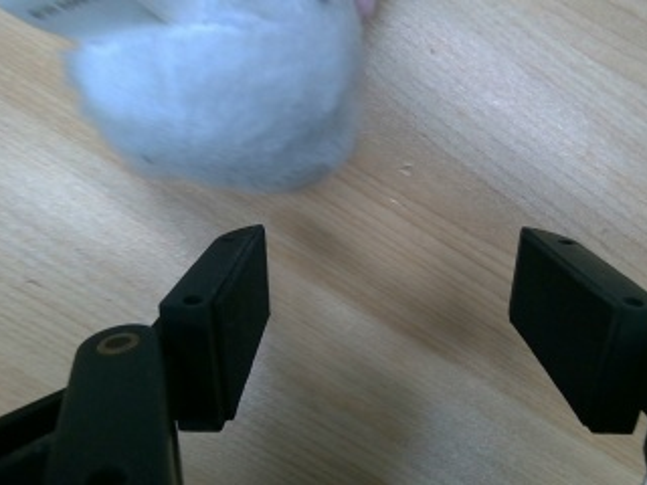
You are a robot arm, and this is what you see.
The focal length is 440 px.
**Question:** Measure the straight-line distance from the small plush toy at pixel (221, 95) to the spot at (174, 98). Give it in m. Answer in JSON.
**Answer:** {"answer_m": 0.007}

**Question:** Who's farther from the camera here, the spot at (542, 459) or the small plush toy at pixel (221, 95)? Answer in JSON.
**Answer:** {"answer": "spot at (542, 459)"}

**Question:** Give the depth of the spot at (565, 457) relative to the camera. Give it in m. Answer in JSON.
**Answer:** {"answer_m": 0.119}

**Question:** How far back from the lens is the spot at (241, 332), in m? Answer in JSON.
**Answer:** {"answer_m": 0.079}

